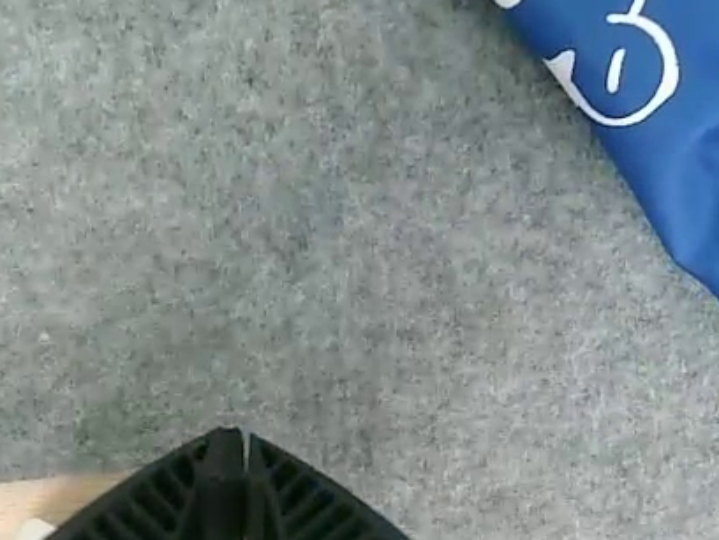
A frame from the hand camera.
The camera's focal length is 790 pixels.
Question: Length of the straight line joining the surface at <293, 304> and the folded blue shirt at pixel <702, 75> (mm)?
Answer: 119 mm.

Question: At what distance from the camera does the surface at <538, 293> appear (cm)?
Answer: 23.3 cm.

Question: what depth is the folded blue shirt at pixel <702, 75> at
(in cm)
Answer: 21.0 cm.

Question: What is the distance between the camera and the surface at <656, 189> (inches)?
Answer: 8.6 in.

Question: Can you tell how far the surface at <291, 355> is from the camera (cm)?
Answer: 22.4 cm.

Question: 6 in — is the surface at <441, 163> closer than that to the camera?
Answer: No.

